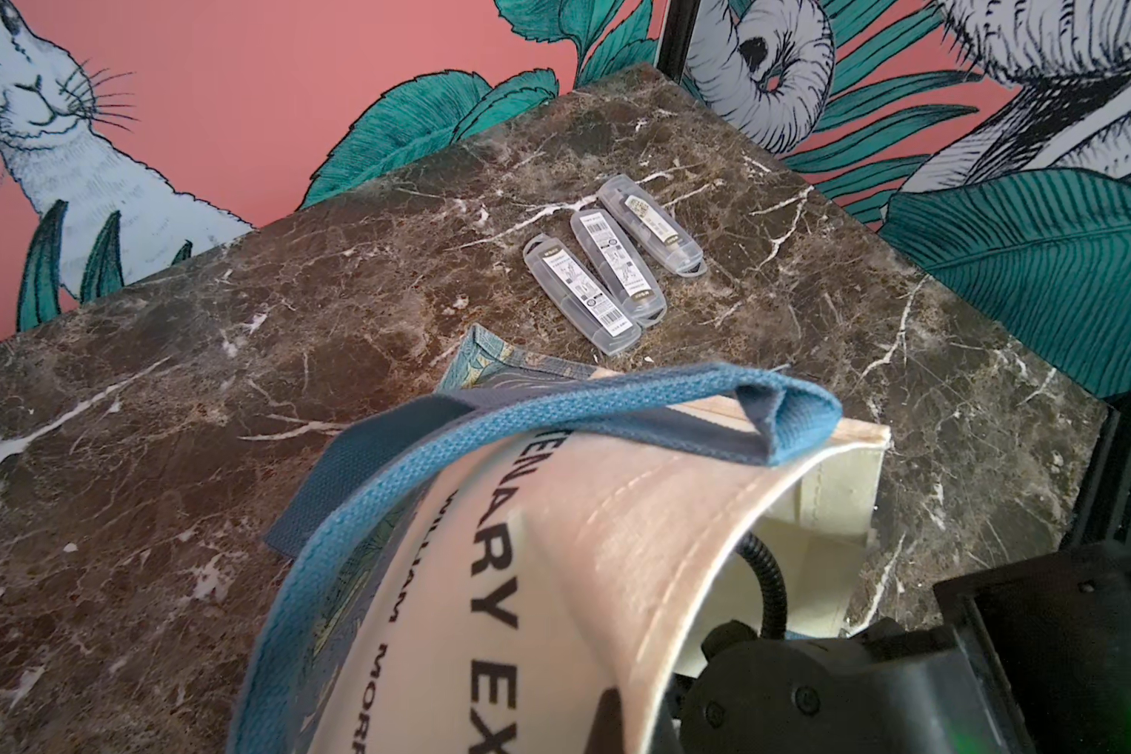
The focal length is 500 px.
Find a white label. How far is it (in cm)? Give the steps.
Pixel: (563, 264)
Opposite edges: (552, 252), (624, 332)
Size in pixels = sqrt((624 - 552)^2 + (332 - 252)^2) = 108 px
Physical size: about 10.5 cm
Depth = focal length * physical size / size in pixels = 500 * 10.5 / 108 = 48.6 cm
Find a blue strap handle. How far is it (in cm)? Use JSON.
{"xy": [795, 412], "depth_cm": 11.5}
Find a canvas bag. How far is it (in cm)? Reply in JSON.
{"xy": [513, 529], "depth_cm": 11.3}
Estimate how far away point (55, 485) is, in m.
0.326
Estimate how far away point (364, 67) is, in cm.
45.5
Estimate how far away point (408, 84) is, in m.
0.492
